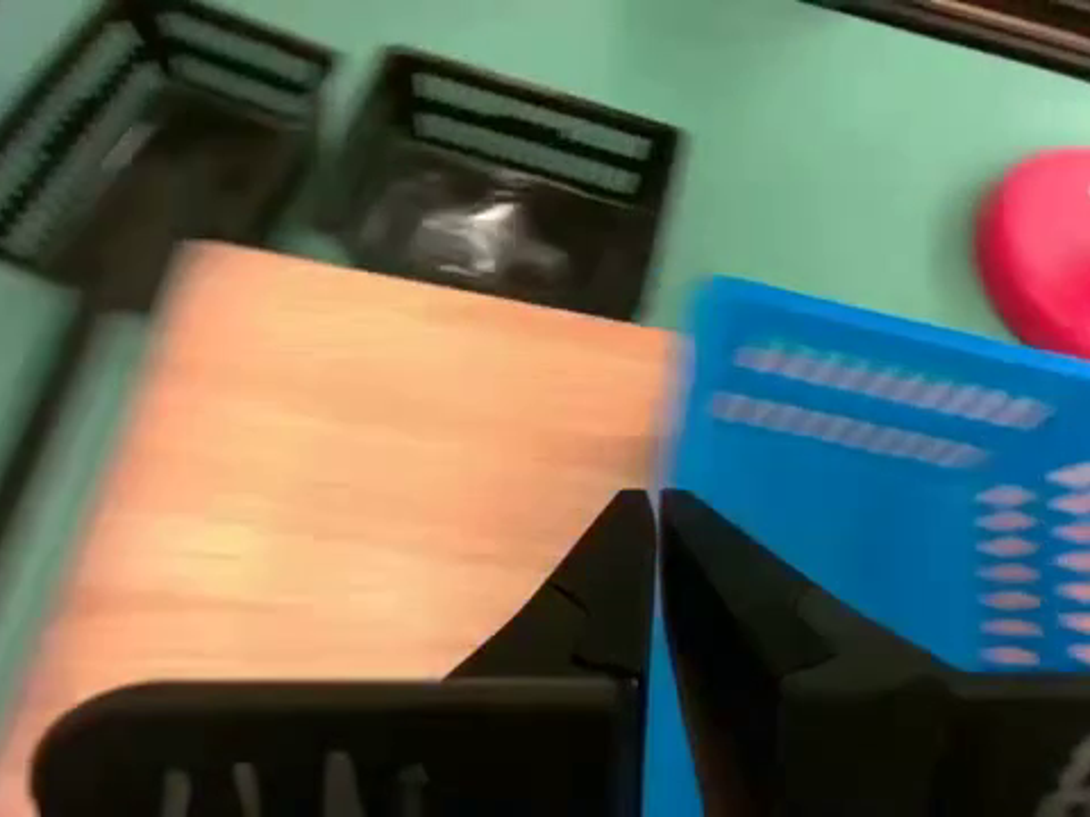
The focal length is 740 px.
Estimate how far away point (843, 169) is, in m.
0.439
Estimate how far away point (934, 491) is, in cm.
20.9
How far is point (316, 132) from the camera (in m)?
0.384
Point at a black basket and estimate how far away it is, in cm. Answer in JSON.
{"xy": [471, 144], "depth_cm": 39.7}
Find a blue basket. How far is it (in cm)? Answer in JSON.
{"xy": [934, 457], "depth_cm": 20.0}
